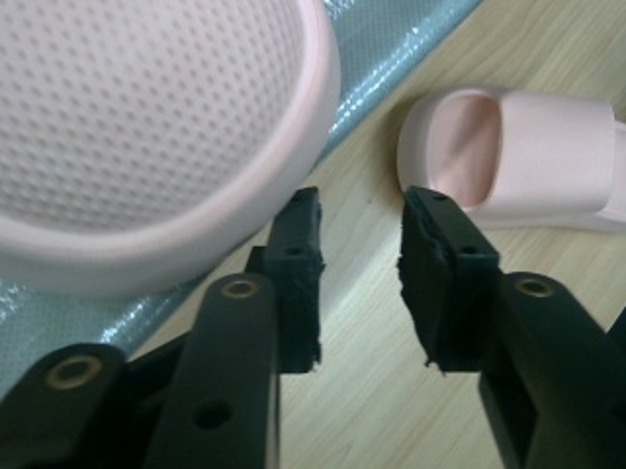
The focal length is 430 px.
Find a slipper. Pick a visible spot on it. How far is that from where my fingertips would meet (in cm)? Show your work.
Where the fingertips would meet: at (351, 216), depth ≈ 10.8 cm
Slipper: at (529, 155), depth ≈ 27.2 cm
Ahead = object depth − fingertip depth = 27.2 − 10.8 = 16.4 cm
Right of the fingertips ≈ 12.1 cm
Down from the fingertips ≈ -4.6 cm
Straight-line distance = √(ahead² + right² + down²) = √(16.4² + 12.1² + (-4.6)²) = 20.9 cm
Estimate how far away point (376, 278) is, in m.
0.30
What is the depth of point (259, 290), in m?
0.08
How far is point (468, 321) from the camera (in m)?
0.08
